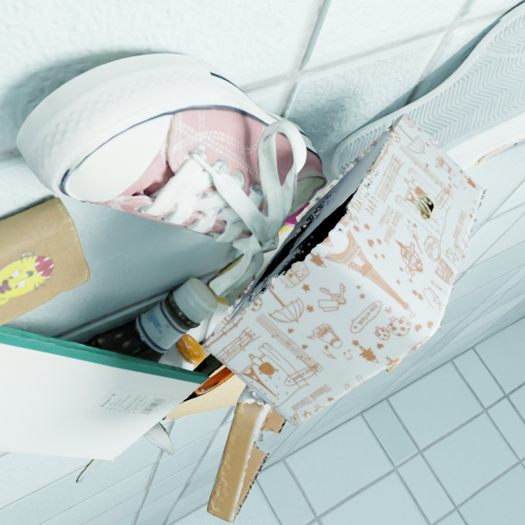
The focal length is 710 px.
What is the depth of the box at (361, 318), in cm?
48.7
